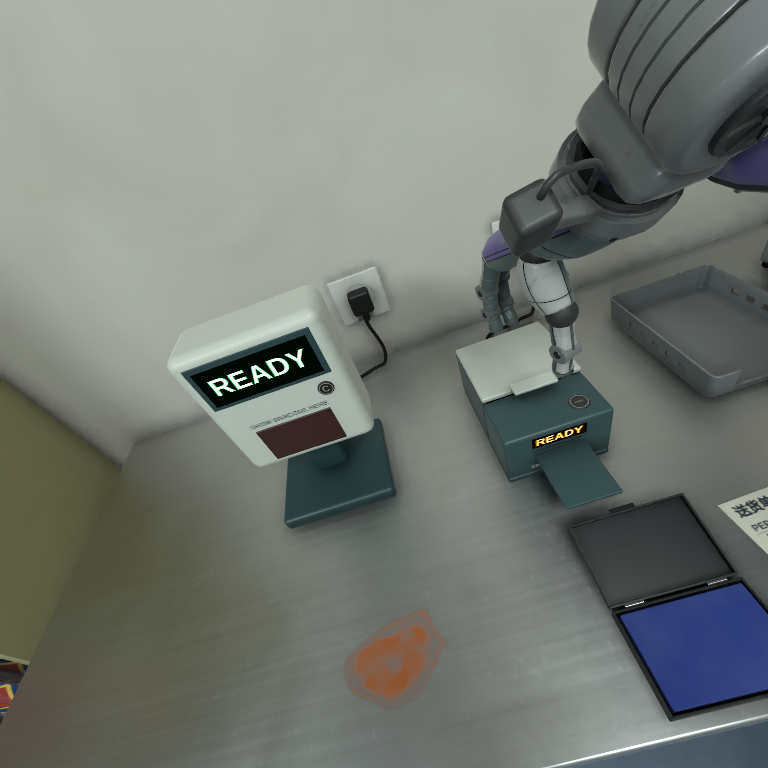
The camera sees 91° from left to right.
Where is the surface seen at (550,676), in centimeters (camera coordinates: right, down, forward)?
(14.0, 24.6, 31.6)

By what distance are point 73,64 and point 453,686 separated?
72.9 cm

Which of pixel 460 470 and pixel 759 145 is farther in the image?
pixel 460 470

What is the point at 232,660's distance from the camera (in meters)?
0.402

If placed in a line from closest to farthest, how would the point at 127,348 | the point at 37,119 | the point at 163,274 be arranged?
the point at 37,119 < the point at 163,274 < the point at 127,348

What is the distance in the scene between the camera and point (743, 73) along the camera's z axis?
111 mm

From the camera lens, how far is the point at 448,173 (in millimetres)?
527

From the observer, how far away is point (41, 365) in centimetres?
62.1

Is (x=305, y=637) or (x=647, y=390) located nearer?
(x=305, y=637)

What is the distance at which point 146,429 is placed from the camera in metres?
0.740

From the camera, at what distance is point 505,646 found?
13.37 inches

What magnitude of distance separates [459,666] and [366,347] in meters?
0.489

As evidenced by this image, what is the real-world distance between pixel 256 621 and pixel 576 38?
2.558 feet

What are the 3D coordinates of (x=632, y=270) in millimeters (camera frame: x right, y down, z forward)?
(438, -200, 663)

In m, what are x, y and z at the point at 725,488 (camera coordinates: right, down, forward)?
(0.342, 0.105, 0.376)

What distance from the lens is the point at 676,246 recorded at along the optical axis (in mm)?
654

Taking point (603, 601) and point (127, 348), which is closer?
point (603, 601)

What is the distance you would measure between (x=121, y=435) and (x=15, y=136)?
0.502m

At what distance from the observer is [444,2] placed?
0.416m

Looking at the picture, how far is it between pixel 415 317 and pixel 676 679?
539 millimetres

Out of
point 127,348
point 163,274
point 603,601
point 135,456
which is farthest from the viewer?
point 135,456

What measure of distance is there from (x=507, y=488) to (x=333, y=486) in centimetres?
21.9

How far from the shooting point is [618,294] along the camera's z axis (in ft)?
1.869
